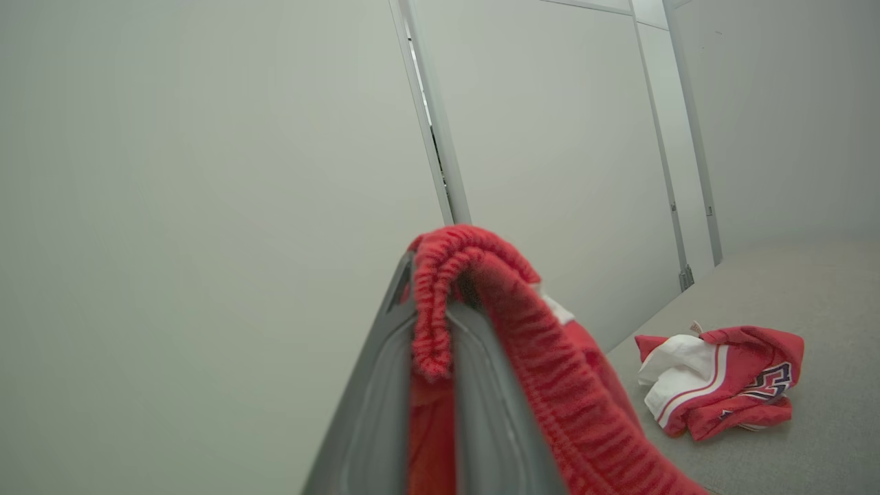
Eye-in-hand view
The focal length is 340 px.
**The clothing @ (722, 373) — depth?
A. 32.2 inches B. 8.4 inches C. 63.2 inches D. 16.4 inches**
D.

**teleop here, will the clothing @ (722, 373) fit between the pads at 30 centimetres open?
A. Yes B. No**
A.

